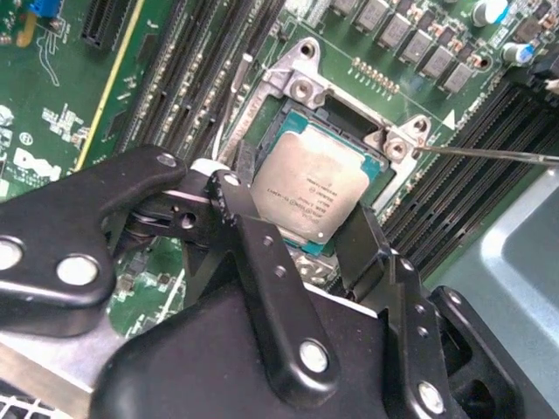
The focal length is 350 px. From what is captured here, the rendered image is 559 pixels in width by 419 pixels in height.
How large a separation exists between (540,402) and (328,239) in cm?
9.3

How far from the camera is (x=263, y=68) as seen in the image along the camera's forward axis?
13.4 cm

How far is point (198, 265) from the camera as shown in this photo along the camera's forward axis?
0.105 meters

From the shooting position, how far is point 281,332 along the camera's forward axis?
0.204ft

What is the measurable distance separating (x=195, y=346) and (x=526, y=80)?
0.145m

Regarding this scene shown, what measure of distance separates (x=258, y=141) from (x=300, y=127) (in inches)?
0.75

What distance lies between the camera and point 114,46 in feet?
0.425

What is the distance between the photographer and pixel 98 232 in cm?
6.7

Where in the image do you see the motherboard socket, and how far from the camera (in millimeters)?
(301, 87), 132 millimeters

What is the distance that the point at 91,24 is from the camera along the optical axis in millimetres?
117

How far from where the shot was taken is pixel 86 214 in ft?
0.227

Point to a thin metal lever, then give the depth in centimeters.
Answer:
(489, 154), 11.1 centimeters

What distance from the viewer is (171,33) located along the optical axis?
0.125m

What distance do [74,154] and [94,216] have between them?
96 mm

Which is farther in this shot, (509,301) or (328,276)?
(328,276)

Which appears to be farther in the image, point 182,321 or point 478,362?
point 478,362

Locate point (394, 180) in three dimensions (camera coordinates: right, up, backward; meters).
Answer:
(0.052, 0.012, -0.155)

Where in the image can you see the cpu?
[310, 182]

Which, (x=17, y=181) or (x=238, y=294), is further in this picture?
(x=17, y=181)

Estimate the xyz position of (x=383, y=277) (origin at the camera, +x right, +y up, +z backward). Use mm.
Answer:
(34, -22, -112)
